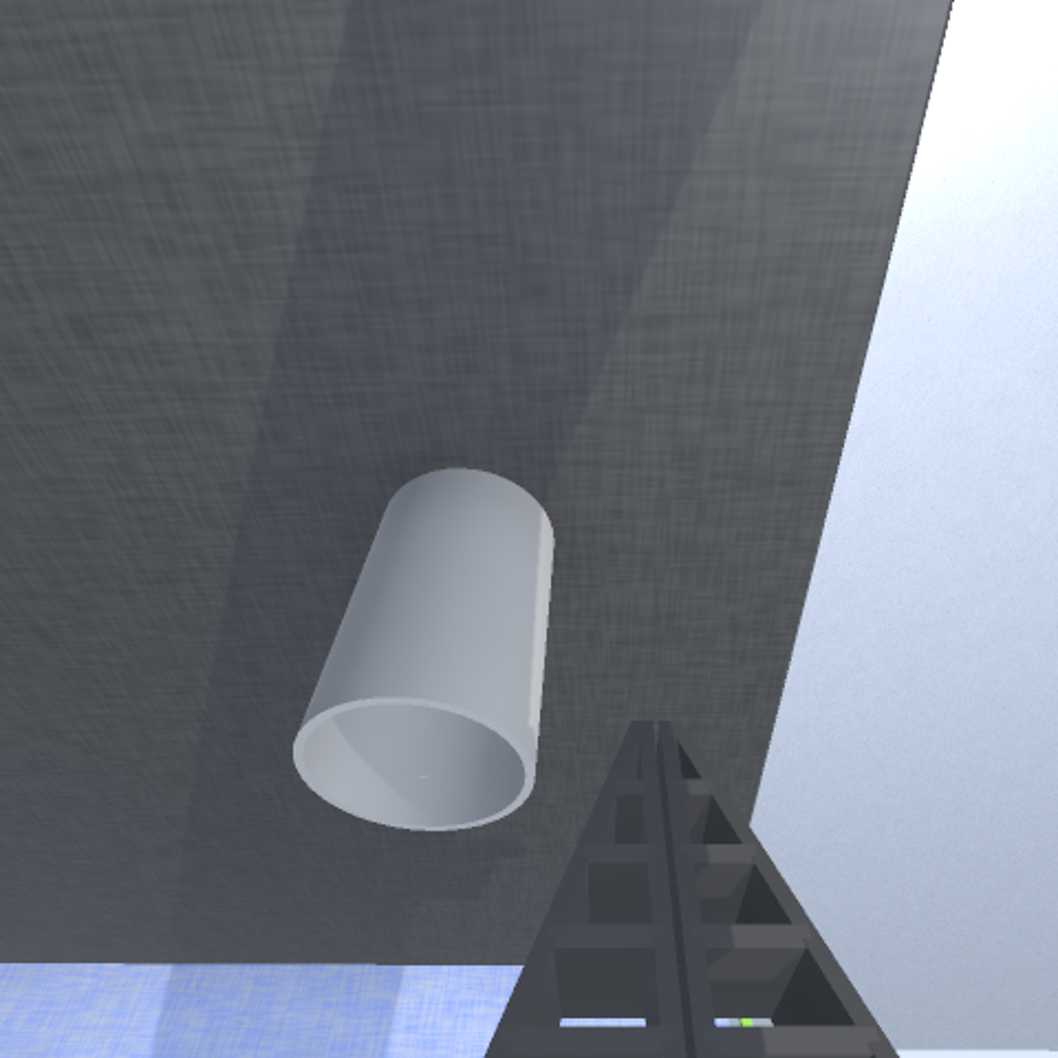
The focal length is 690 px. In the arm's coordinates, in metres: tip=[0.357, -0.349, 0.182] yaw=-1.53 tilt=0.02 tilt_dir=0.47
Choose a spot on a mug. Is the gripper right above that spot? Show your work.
Mug: pixel (437, 646)
Spot straight below the gripper: (628, 356)
Offset right in the picture ≈ -0.058 m
Offset up in the picture ≈ -0.050 m
Picture right, in the arm's axes = (cos(yaw), sin(yaw)) = (cos(-1.53), sin(-1.53)) = (0.041, -0.999)
Picture up, in the arm's axes = (-sin(yaw), cos(yaw)) = (0.999, 0.041)
Move = offset right × picture right + offset up × picture up = -0.058 × (0.041, -0.999) + (-0.050) × (0.999, 0.041) = (-0.052, 0.056) m
Target = tip + move = (0.357, -0.349) + (-0.052, 0.056) = (0.305, -0.293) m
Length of the move = √((-0.052)² + 0.056²) = 0.076 m
Lined up (within 0.02 m)? 0.076 ≥ 0.02, so no
